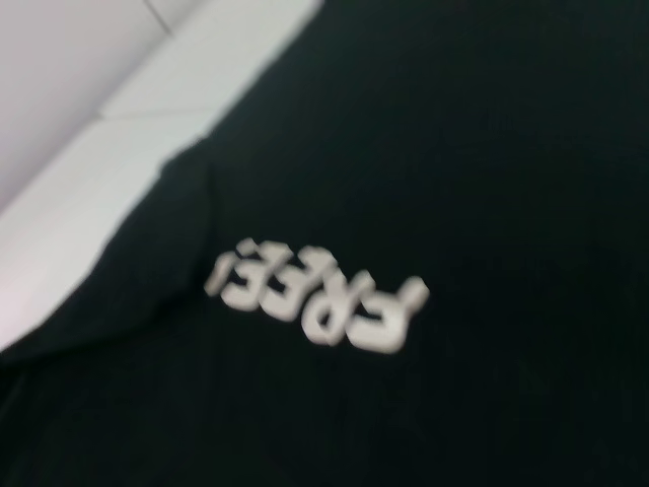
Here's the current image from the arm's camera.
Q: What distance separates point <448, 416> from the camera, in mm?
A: 273
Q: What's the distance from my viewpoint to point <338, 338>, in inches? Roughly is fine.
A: 13
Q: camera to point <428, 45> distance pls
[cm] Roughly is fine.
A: 51
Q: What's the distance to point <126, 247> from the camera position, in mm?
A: 527
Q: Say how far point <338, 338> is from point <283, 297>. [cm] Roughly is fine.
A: 6
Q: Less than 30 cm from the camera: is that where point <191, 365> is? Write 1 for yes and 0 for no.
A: 0
